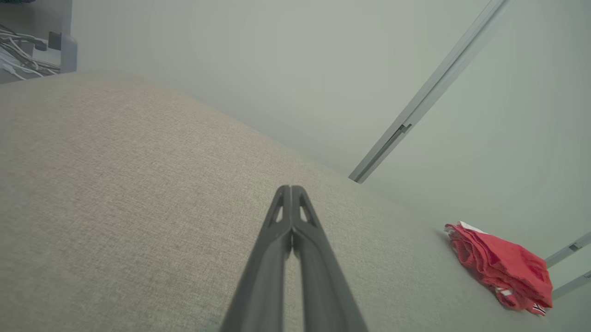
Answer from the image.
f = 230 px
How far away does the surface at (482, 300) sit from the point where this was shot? 14.1 in
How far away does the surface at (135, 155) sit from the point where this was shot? 9.1 in
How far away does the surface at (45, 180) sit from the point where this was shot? 6.6 in
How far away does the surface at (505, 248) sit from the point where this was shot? 16.7 in
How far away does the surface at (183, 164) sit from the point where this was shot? 10.0 in
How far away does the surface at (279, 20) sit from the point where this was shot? 22.8 in
